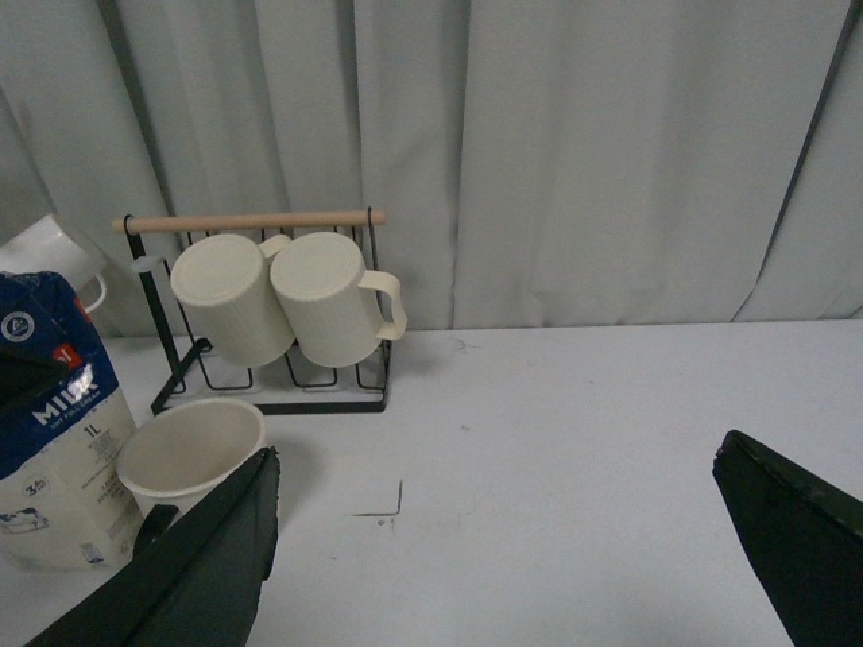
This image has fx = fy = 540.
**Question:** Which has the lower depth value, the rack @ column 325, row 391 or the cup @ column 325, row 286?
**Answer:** the cup

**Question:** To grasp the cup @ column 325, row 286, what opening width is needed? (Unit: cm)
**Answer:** 8.8 centimetres

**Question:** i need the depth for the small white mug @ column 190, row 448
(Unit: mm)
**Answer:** 404 millimetres

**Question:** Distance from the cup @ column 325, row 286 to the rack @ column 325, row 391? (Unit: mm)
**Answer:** 153 millimetres

